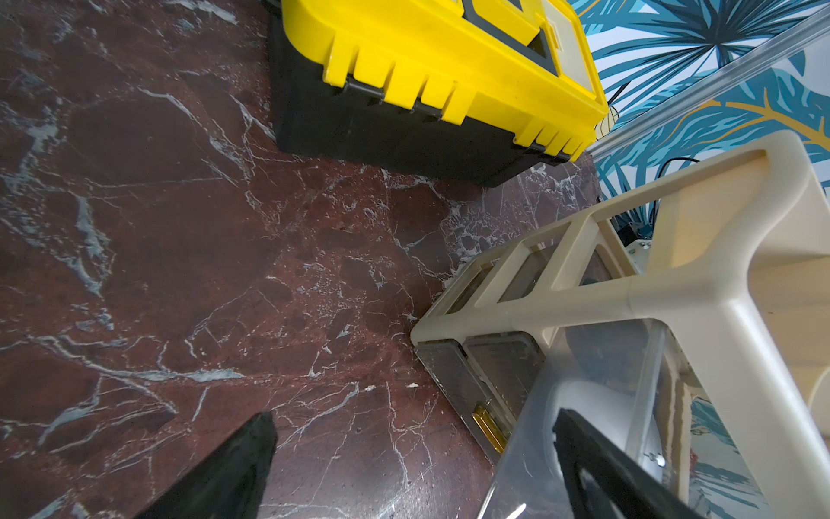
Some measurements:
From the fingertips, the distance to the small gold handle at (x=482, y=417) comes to 21.3 cm.
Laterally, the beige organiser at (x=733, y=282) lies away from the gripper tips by 13.4 cm right.
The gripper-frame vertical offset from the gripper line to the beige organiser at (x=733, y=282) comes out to 2.5 cm up.
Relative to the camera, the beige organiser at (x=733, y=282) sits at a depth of 12.2 cm.
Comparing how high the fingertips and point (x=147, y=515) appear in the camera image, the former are higher.
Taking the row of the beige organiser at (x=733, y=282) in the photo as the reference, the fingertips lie below it.
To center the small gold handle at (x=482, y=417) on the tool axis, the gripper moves 6.5 cm right and 16.3 cm down.
